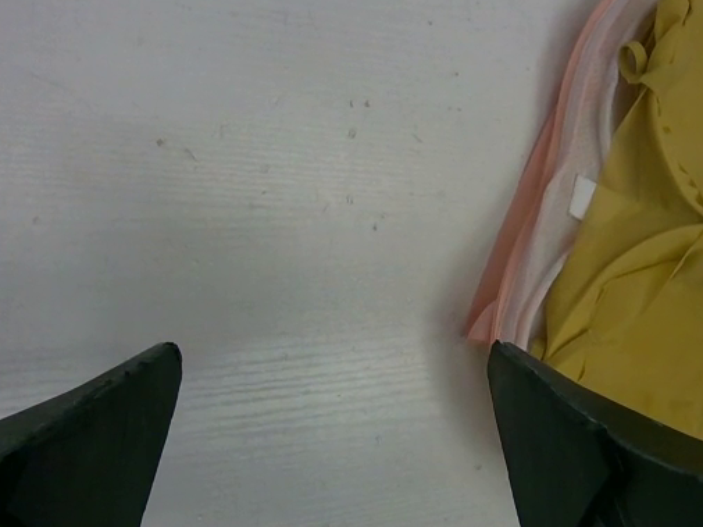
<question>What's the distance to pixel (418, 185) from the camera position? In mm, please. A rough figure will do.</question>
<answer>264 millimetres</answer>
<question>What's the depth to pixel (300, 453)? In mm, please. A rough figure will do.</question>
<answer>248 millimetres</answer>
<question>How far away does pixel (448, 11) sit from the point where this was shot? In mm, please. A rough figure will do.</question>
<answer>267 millimetres</answer>
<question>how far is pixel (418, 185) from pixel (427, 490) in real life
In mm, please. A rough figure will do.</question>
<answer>152 millimetres</answer>
